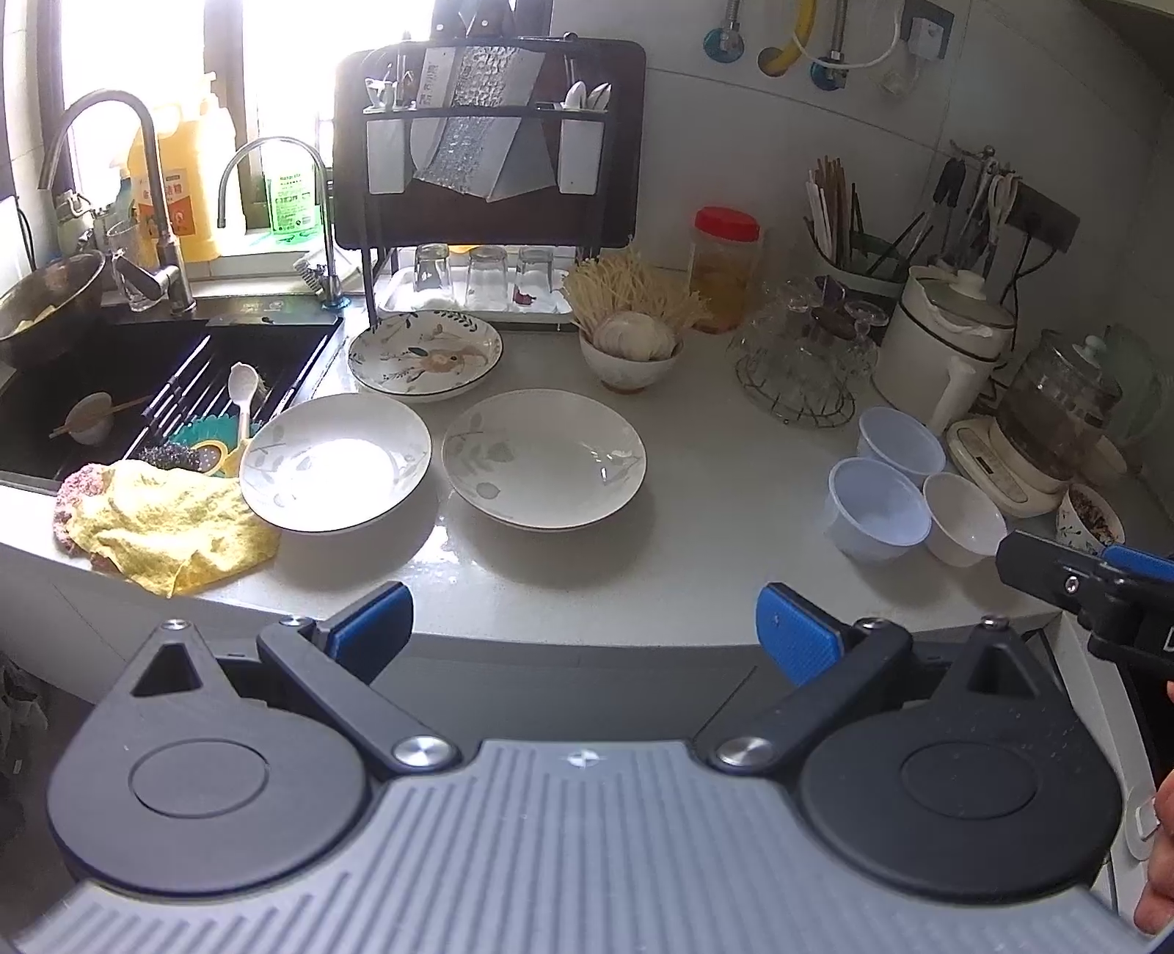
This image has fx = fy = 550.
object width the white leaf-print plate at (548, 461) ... 183 mm
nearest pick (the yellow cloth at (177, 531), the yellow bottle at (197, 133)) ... the yellow cloth
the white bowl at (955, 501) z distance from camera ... 527 mm
